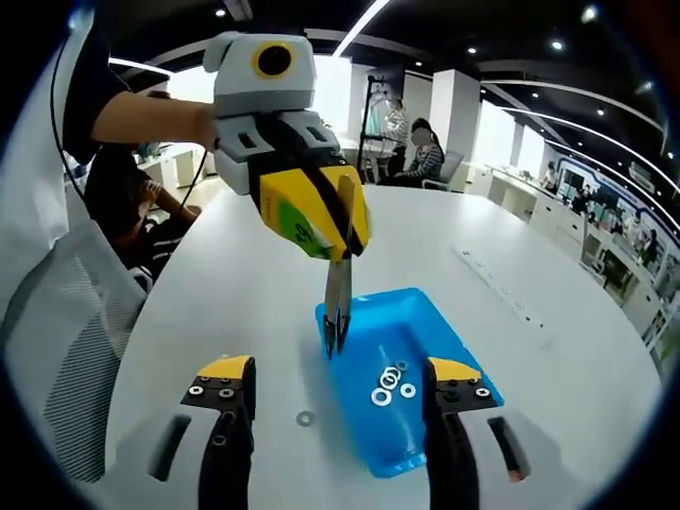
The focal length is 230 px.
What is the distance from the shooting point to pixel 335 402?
17.6cm

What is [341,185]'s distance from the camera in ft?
0.319

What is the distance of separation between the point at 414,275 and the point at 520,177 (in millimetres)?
5093

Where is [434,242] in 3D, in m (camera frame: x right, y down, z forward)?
(0.201, -0.037, 0.458)

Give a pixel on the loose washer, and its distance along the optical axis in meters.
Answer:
(305, 420), 0.159 meters

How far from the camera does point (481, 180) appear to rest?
2.560 metres

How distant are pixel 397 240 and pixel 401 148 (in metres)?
2.232

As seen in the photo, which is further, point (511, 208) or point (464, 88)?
point (464, 88)

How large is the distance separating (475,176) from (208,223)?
11.105 ft

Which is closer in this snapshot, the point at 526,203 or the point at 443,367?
the point at 443,367

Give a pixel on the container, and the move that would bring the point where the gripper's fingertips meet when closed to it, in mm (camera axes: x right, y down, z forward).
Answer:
(395, 429), offset (44, 88, 27)

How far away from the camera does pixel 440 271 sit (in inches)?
14.44

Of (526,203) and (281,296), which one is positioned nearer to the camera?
(281,296)

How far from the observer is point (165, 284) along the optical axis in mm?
276

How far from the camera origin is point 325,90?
10.502ft

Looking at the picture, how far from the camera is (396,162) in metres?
2.295

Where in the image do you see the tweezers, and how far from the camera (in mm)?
[338,301], 111 mm

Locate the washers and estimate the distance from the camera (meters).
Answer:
(390,386), 0.188 meters

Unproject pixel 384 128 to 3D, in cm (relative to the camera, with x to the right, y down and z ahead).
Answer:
(38.0, -117.9, 173.3)

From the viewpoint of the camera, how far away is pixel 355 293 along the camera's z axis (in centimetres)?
30.8

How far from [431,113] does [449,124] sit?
0.587 metres
